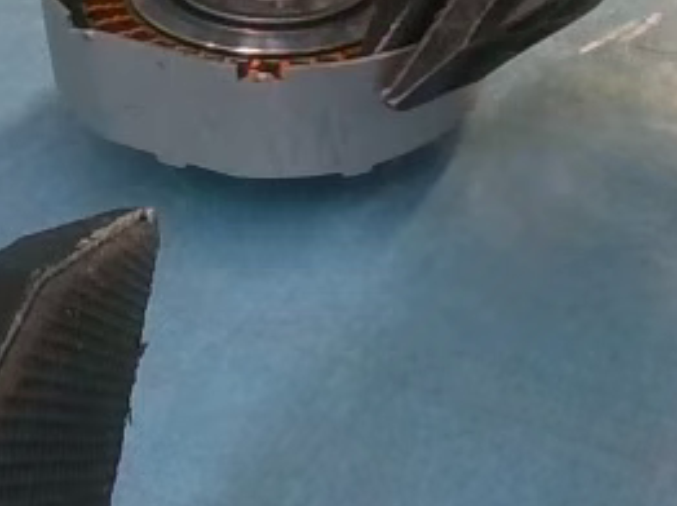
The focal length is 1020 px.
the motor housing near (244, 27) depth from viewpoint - 19.3 centimeters.
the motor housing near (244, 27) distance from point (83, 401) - 12.0 centimeters.
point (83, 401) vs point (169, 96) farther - Point (169, 96).
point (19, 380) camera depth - 7.4 centimeters.
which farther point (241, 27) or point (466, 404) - Point (241, 27).
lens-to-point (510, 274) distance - 18.1 centimeters.
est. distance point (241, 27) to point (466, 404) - 8.4 centimeters.
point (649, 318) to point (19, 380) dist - 12.2 centimeters.
